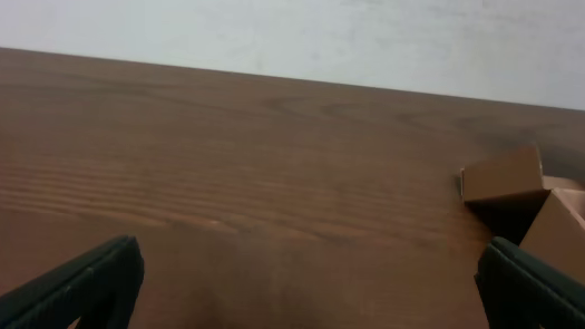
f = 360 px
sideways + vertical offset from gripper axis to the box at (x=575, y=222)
Right by 16.7 centimeters, down by 7.8 centimeters.

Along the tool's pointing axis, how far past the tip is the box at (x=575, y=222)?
Approximately 10.4 centimeters.

